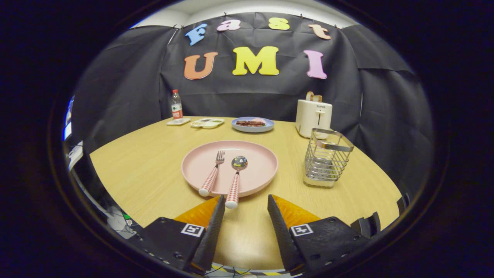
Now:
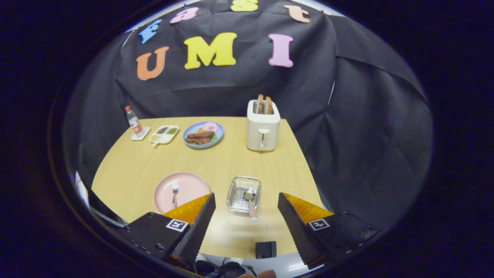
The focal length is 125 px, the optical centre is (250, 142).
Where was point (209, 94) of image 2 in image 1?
[255, 99]
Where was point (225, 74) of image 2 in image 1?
[270, 83]
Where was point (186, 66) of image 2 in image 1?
[233, 72]
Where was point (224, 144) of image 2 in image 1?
[276, 133]
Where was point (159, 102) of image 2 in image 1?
[202, 102]
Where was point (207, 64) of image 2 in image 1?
[253, 72]
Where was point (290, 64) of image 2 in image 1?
[324, 76]
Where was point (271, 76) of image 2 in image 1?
[309, 88]
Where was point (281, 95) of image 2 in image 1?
hidden
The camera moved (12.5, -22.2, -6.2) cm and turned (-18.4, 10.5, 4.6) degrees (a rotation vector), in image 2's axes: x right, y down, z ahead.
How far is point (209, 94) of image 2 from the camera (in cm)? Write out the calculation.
Match in image 1: (255, 99)
Lens distortion: too large to triangulate
Depth ≈ 73.1 cm
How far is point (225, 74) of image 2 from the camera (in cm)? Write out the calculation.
Match in image 1: (270, 83)
Lens distortion: too large to triangulate
Depth ≈ 65.3 cm
